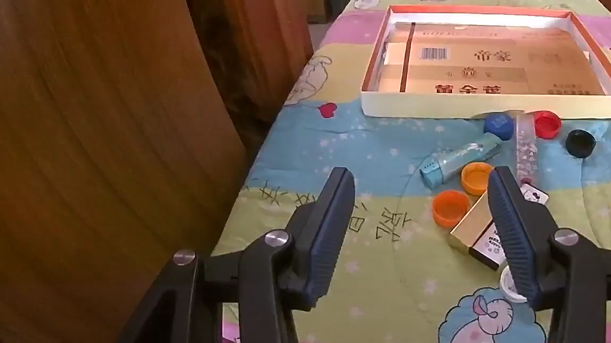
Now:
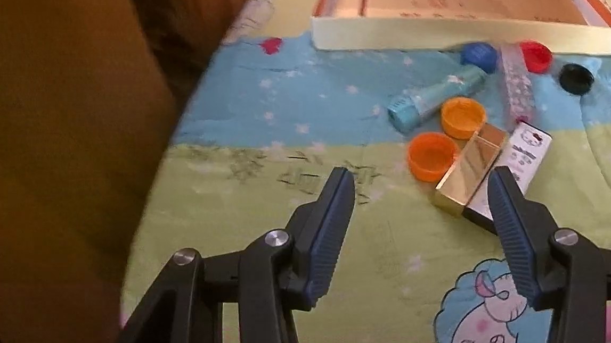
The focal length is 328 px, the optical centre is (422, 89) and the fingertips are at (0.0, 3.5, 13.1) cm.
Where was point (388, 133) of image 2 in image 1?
[419, 188]
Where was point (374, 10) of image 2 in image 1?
[413, 81]
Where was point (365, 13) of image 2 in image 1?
[406, 85]
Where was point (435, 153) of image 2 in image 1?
[453, 205]
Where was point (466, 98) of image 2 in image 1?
[483, 163]
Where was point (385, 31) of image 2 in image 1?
[422, 102]
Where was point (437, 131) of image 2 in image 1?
[457, 188]
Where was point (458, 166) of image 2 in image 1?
[469, 216]
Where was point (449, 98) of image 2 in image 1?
[468, 163]
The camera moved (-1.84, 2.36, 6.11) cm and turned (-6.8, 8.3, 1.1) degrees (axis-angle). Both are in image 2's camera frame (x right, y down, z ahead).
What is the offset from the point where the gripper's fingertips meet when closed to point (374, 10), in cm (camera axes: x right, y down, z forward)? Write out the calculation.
Match in image 1: (413, 81)
Lens distortion: too large to triangulate
Estimated depth ≈ 31.8 cm
Right of the camera ≈ -4.8 cm
Down from the camera ≈ -7.9 cm
Offset = (right, down, depth) - fingertips = (-4.8, -7.9, 31.8) - (0.0, 3.5, 13.1) = (-4.8, -11.4, 18.7) cm
Between the fingers? no
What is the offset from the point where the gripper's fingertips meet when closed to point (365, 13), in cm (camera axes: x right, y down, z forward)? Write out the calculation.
Match in image 1: (406, 85)
Lens distortion: too large to triangulate
Estimated depth ≈ 31.4 cm
Right of the camera ≈ -5.6 cm
Down from the camera ≈ -7.6 cm
Offset = (right, down, depth) - fingertips = (-5.6, -7.6, 31.4) - (0.0, 3.5, 13.1) = (-5.6, -11.1, 18.3) cm
Between the fingers? no
